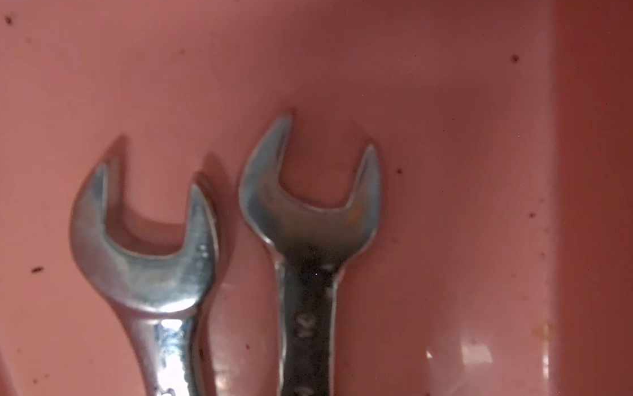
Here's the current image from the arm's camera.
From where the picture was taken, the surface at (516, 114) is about 7.9 centimetres away.
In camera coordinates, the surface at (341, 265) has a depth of 8.1 centimetres.
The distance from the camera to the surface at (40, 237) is 8.1 centimetres.
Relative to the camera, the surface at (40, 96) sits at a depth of 7.7 centimetres.
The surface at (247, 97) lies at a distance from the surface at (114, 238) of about 4.0 centimetres.
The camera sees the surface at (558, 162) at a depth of 8.1 centimetres.
